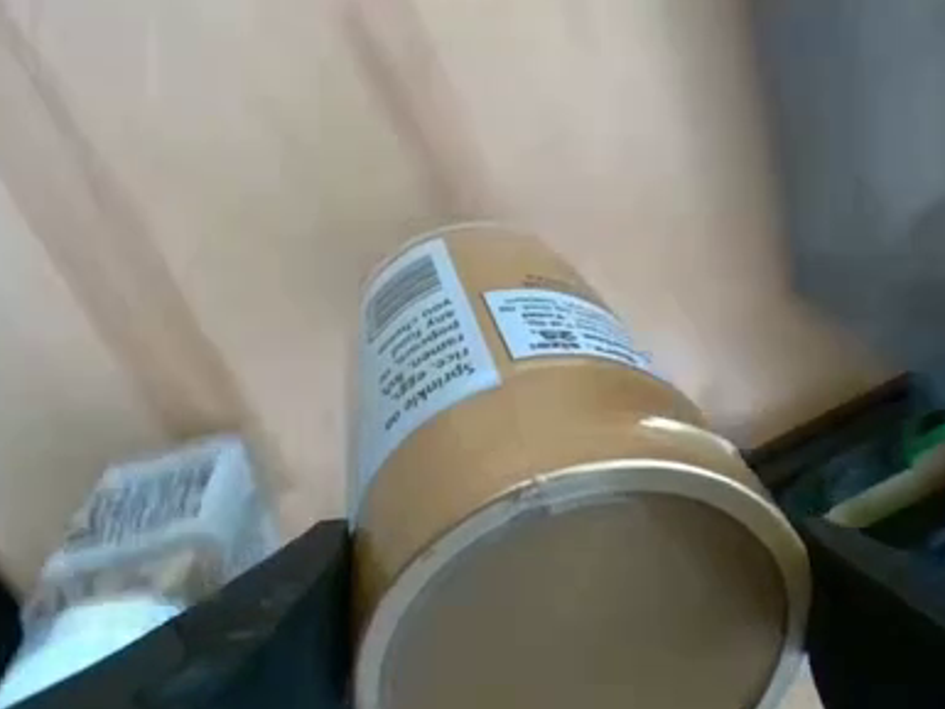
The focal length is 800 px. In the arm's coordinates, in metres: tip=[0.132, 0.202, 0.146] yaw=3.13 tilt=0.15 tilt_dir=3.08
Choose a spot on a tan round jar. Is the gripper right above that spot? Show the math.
Tan round jar: pixel (582, 580)
Going straight down, the gripper lands at: (590, 560)
Offset right in the image ≈ -0.005 m
Offset up in the image ≈ 0.008 m (measured in the arm's xy plane; from this camera angle, the point appears below the landing spot)
Image right, in the arm's axes = (cos(yaw), sin(yaw)) = (cos(3.13), sin(3.13)) = (-1.000, 0.012)
Image up, in the arm's axes = (-sin(yaw), cos(yaw)) = (-0.012, -1.000)
Move = offset right · image right + offset up · image up = -0.005 · (-1.000, 0.012) + 0.008 · (-0.012, -1.000) = (0.005, -0.008) m
Goal = tip + move = (0.132, 0.202) + (0.005, -0.008) = (0.137, 0.194) m
Length of the move = √(0.005² + (-0.008)²) = 0.009 m
Lined up (within 0.02 m)? 0.009 < 0.02, so yes
